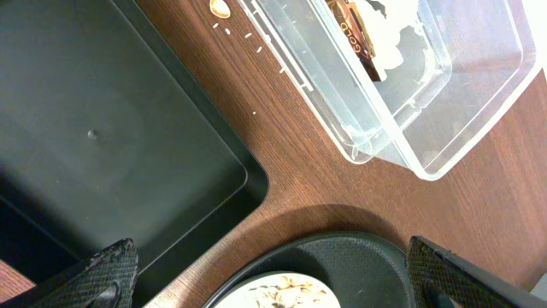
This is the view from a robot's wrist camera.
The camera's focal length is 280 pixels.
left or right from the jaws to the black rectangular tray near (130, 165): left
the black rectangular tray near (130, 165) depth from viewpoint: 248 mm
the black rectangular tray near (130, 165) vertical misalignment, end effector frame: down: 45 mm
